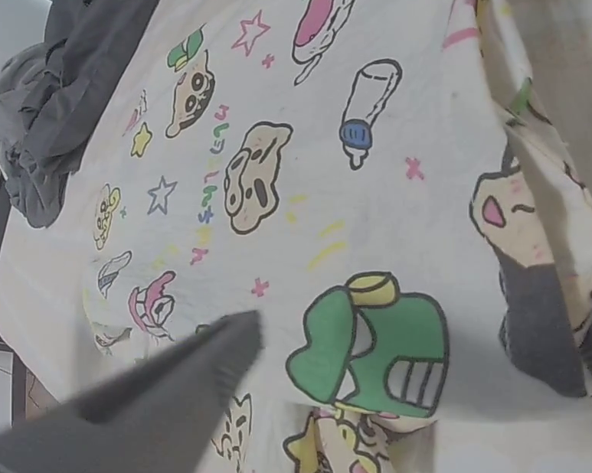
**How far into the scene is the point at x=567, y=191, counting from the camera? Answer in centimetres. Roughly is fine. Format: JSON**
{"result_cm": 7}

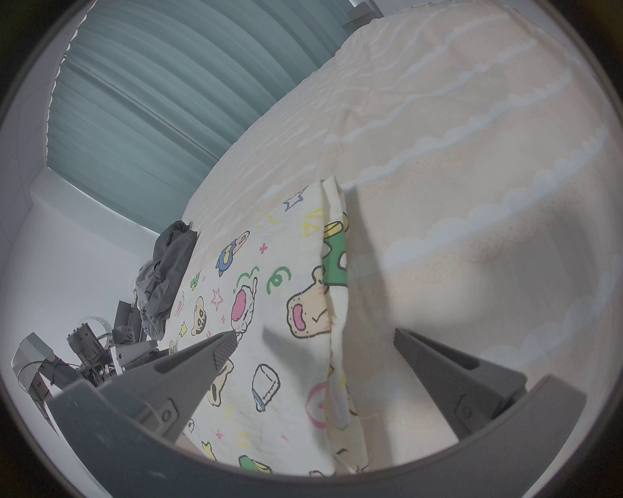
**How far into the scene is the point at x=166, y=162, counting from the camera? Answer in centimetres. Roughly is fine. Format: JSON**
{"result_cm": 122}

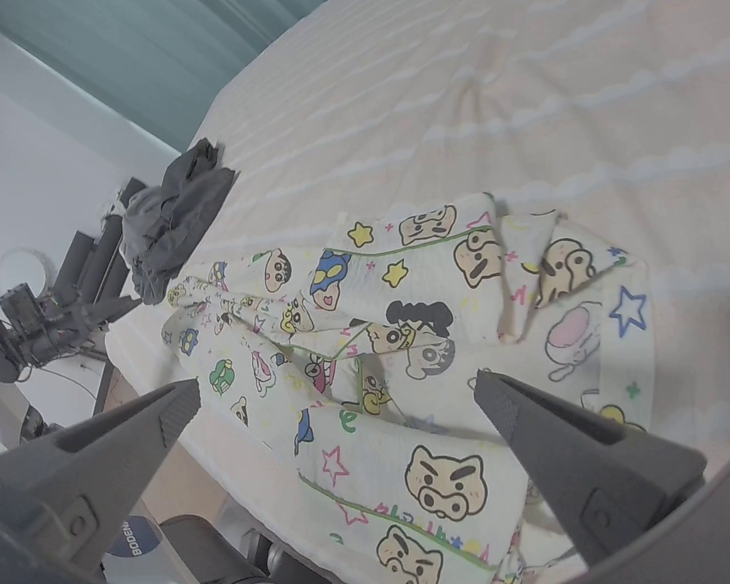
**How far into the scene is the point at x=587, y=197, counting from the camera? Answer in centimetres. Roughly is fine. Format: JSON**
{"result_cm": 17}

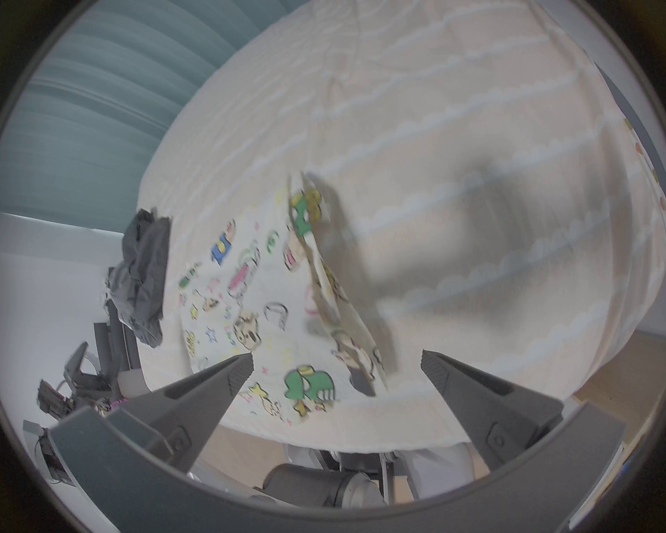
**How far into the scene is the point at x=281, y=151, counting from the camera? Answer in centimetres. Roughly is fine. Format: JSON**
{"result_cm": 21}

